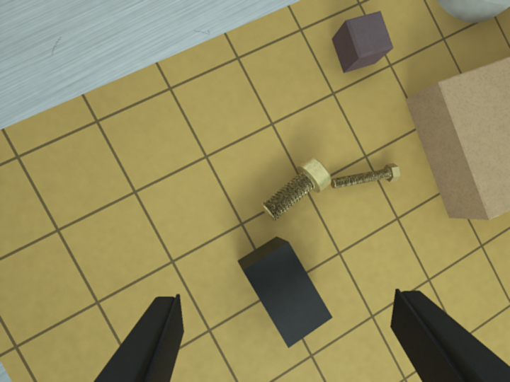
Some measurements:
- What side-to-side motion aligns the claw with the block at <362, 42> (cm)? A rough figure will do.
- right: 5 cm
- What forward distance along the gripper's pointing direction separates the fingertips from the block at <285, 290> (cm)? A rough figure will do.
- about 4 cm
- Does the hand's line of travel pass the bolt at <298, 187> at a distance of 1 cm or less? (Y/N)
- N
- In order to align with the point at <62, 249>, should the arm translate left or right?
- left
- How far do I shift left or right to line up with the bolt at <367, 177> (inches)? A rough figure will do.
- right: 2 in
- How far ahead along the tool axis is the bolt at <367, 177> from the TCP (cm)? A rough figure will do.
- about 9 cm
